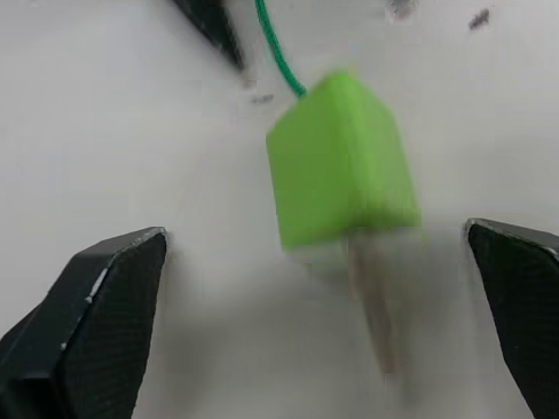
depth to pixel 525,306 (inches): 3.1
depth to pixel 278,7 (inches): 4.7
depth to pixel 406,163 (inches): 4.1
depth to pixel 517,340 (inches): 3.2
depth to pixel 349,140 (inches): 3.3
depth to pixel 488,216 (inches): 4.0
